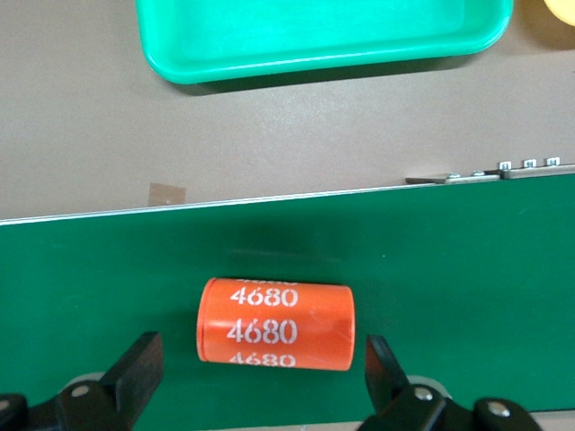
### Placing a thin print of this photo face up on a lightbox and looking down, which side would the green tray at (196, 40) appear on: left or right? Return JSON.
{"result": "left"}

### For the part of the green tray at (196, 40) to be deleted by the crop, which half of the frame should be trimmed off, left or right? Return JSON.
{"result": "left"}

